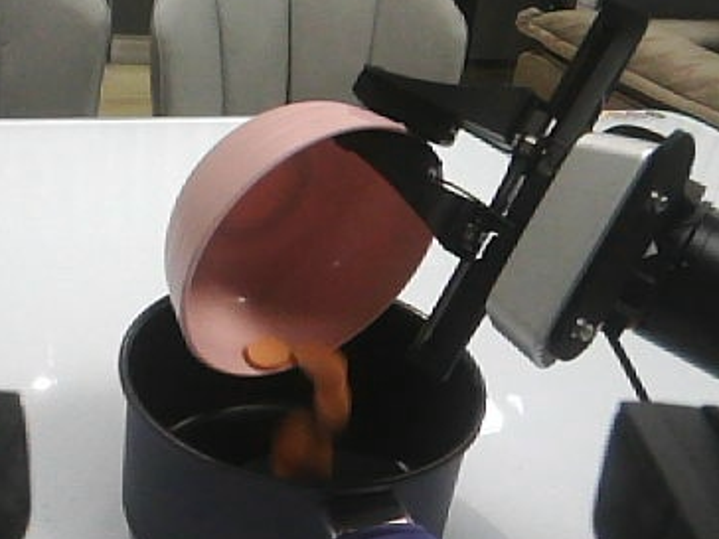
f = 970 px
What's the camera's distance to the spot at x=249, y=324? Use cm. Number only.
44
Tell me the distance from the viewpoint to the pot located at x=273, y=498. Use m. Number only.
0.38
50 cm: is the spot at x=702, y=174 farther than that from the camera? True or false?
True.
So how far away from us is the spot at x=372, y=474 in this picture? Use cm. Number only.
51
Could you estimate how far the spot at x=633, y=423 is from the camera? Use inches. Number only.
4
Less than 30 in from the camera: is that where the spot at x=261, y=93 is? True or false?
False.
